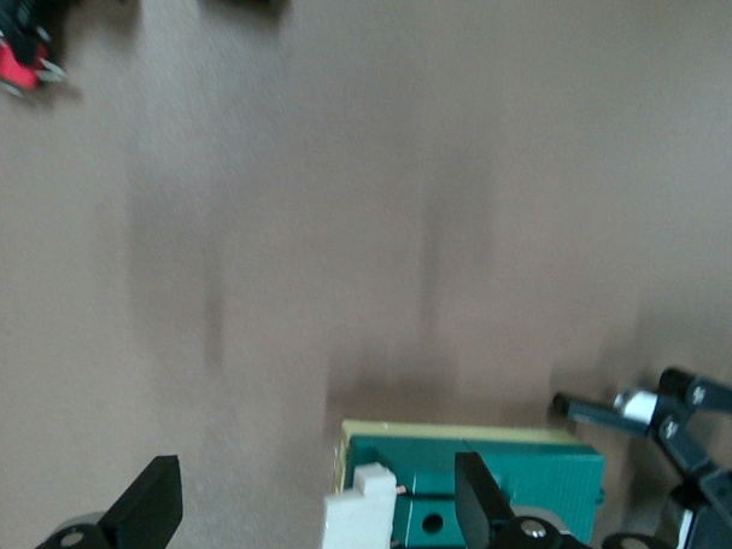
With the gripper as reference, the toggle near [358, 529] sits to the right.
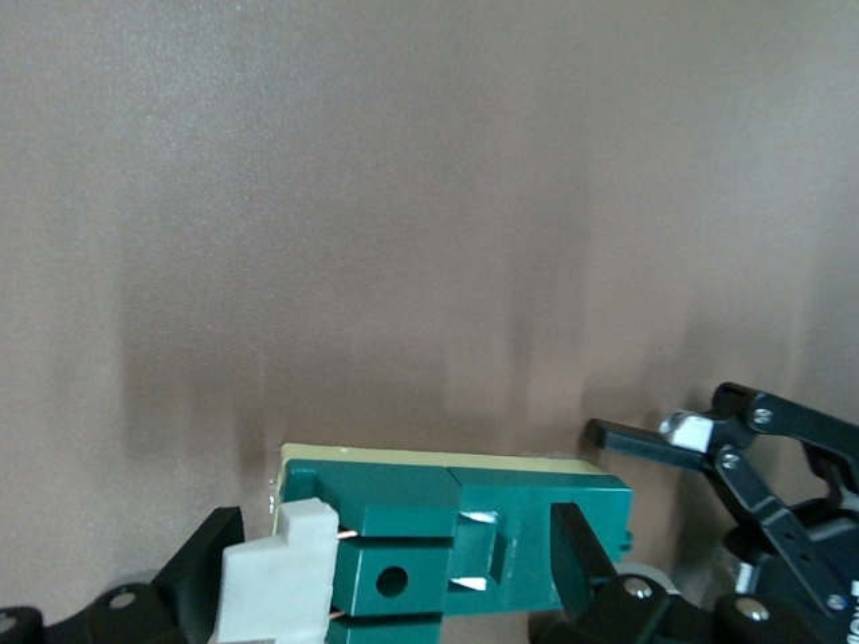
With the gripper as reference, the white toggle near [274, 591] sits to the left.
